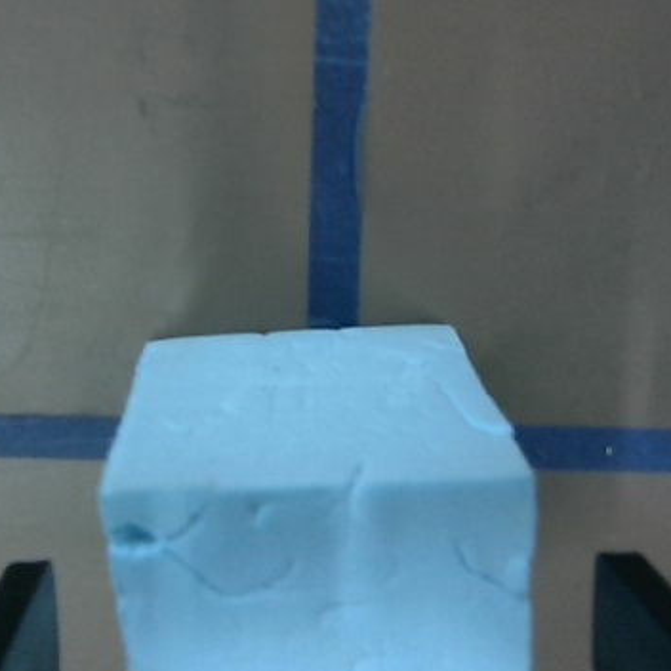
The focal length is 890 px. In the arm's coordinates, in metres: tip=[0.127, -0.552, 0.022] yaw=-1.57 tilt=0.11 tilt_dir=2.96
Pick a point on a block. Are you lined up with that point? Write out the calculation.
Block: pixel (317, 515)
Going straight down, the gripper lands at: (318, 576)
Gap right in the image ≈ -0.002 m
Gap up in the image ≈ 0.031 m
Image right, in the arm's axes = (cos(yaw), sin(yaw)) = (cos(-1.57), sin(-1.57)) = (0.001, -1.000)
Image up, in the arm's axes = (-sin(yaw), cos(yaw)) = (1.000, 0.001)
Move = gap right * image right + gap up * image up = -0.002 * (0.001, -1.000) + 0.031 * (1.000, 0.001) = (0.031, 0.002) m
Target = tip + move = (0.127, -0.552) + (0.031, 0.002) = (0.158, -0.550) m
Length of the move = sqrt(0.031^2 + 0.002^2) = 0.031 m
Lined up (within 0.02 m)? 0.031 >= 0.02, so no
